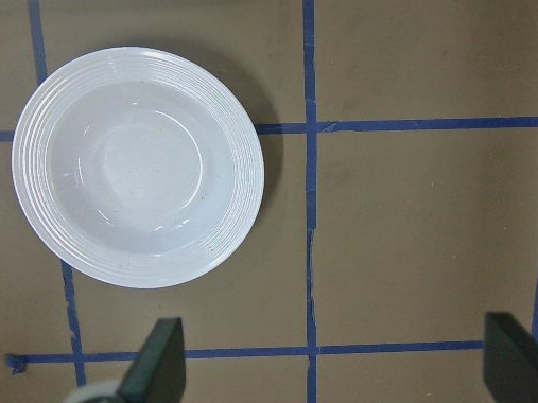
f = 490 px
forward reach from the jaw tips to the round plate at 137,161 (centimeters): 30.7
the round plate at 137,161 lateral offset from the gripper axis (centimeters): 16.0 to the left
